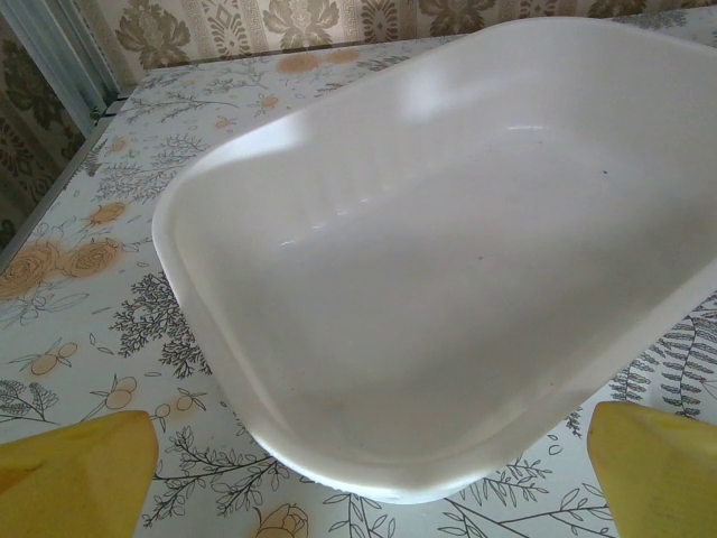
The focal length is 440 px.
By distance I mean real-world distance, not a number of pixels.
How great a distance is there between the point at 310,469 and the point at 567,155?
23.1 cm

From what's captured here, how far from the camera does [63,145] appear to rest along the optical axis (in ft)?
1.326

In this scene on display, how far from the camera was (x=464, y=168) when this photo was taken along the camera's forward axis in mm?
252

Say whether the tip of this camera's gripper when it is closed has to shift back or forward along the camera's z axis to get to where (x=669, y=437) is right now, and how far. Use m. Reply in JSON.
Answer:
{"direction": "back", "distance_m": 0.021}

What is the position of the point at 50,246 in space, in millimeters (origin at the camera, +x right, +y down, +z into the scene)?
(-185, -14, 256)

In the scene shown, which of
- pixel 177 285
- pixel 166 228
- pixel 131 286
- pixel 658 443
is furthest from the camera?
pixel 131 286

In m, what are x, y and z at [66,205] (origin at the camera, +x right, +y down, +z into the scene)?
(-0.192, -0.042, 0.281)

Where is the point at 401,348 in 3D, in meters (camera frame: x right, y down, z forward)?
(0.016, 0.033, 0.183)

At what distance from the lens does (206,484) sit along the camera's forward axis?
6.19 inches

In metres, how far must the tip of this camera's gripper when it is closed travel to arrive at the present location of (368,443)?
0.072

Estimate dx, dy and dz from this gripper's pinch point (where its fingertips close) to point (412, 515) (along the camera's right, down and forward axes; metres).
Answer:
(0.015, 0.047, 0.050)

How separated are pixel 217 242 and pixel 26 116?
12.28 inches

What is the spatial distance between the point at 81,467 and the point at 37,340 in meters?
0.177

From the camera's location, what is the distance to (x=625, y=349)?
100mm

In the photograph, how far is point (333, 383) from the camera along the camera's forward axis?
0.576ft

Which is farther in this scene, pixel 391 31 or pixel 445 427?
pixel 391 31

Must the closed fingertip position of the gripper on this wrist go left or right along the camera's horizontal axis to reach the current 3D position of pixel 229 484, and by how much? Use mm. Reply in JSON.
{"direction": "left", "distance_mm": 50}

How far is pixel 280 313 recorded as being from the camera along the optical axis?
0.652 ft

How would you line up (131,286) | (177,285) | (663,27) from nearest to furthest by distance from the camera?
(177,285) → (131,286) → (663,27)

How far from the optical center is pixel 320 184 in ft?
0.740

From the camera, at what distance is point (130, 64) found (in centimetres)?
42.5

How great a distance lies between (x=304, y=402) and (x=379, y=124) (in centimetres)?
14.2

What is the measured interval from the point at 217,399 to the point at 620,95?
24.9 centimetres

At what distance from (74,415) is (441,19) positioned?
1.338 ft

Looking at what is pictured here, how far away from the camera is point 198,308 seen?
0.128 m

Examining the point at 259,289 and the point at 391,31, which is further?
the point at 391,31

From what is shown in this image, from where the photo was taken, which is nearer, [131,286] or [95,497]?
[95,497]
